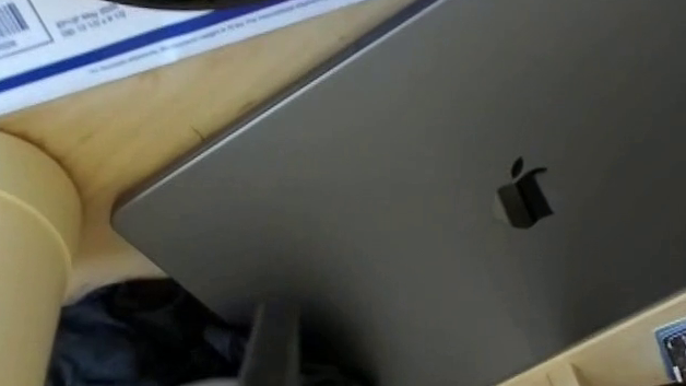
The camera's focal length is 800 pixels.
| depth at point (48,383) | 16.2 in |
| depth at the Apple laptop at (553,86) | 15.1 in |
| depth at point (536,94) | 15.2 in |
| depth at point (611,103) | 15.5 in |
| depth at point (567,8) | 14.2 in |
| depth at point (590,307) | 18.6 in |
